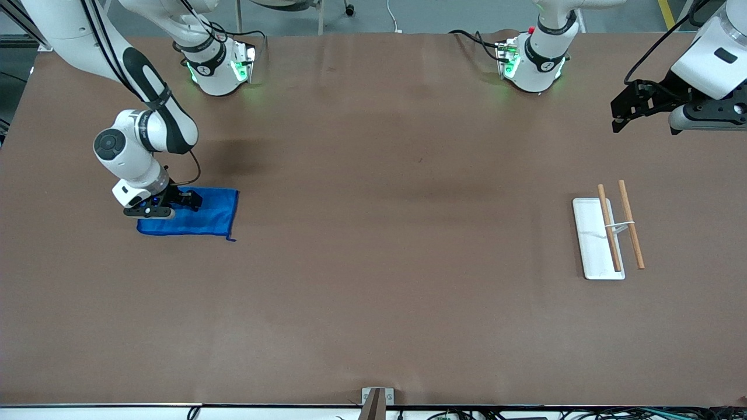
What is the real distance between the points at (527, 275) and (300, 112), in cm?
87.5
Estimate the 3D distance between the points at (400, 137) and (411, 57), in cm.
31.7
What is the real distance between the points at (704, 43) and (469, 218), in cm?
73.4
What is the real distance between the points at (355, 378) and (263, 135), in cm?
79.3
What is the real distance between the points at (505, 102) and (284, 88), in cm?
75.2
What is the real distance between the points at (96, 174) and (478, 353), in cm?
127.2
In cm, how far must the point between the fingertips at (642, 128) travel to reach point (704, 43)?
21.3
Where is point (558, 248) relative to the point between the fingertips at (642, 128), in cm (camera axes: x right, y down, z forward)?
8.6, 24.5, 46.7
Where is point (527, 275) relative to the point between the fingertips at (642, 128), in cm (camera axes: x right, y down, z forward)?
-1.4, 31.7, 43.8
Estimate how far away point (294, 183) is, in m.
1.192
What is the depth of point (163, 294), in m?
1.073
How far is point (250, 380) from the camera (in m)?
0.989
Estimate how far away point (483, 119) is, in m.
1.251
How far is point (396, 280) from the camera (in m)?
1.072
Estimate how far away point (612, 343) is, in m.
1.003
